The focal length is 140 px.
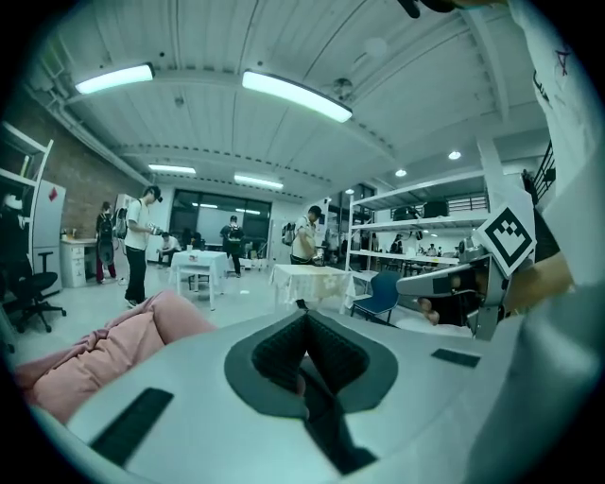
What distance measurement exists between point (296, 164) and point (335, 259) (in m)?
4.091

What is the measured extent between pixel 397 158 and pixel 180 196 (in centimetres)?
584.9

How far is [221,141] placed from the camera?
2.202 m

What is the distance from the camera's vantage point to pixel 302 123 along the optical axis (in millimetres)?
1826

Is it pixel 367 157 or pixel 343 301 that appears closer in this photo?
pixel 343 301

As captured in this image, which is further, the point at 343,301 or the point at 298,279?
the point at 343,301

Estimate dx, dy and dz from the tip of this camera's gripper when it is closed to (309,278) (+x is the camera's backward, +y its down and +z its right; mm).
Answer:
(-1326, 339, 42)

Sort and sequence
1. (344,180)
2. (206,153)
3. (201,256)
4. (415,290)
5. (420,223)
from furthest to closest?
(344,180) → (206,153) → (201,256) → (420,223) → (415,290)

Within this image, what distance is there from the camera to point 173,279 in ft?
4.957

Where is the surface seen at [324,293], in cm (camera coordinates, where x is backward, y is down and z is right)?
(-153.7, 59.8, 22.3)

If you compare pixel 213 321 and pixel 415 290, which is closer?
pixel 415 290

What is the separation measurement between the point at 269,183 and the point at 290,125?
1.710 metres

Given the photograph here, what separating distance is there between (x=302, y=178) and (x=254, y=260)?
2993 mm

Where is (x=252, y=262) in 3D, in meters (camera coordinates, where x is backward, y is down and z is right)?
(-4.586, 0.739, -1.728)

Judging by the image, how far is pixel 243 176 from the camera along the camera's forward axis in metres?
3.096

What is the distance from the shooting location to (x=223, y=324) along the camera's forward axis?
1440 millimetres

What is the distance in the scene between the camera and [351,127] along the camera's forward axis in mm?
1657

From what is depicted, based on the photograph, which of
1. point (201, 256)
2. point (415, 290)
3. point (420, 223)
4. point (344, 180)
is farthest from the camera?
point (344, 180)

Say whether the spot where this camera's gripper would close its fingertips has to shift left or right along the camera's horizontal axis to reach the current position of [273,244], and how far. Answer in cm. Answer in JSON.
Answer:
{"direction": "left", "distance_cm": 104.7}

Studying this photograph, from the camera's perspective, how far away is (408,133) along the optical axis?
1.630 meters

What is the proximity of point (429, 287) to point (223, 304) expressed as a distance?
8.120ft

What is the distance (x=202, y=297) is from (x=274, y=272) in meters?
1.441

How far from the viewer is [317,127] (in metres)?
1.886

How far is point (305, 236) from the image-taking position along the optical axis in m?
2.031

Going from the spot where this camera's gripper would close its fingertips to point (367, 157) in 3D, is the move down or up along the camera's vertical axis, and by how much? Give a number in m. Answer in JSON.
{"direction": "up", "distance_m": 1.704}

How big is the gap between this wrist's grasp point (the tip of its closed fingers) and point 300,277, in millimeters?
1316

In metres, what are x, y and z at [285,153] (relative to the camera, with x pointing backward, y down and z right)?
(-2.676, -1.788, -0.406)
